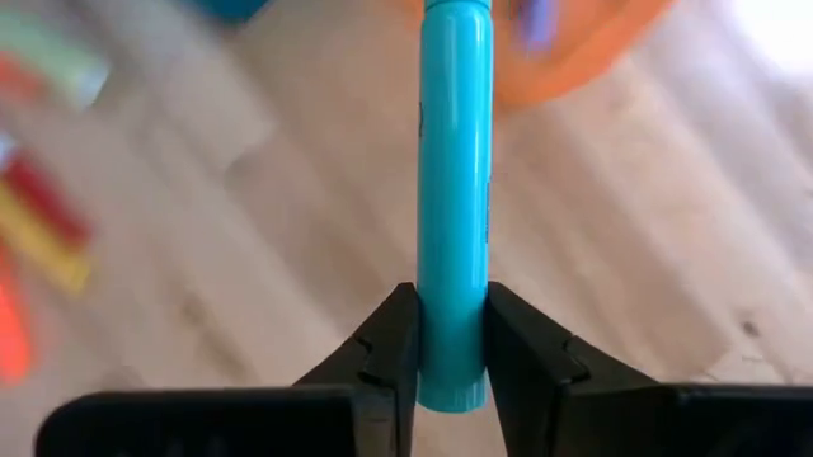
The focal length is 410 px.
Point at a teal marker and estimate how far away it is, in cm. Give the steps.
Position in the image: (459, 29)
Opposite edges: (420, 205), (487, 206)
Apparent size = sqrt((487 - 420)^2 + (206 - 205)^2) = 67 px
Physical size: about 1.5 cm
Depth = focal length * physical size / apparent size = 410 * 1.5 / 67 = 9.2 cm
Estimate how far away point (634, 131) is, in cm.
23.4
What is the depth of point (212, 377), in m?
0.215
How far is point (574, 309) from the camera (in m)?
0.236
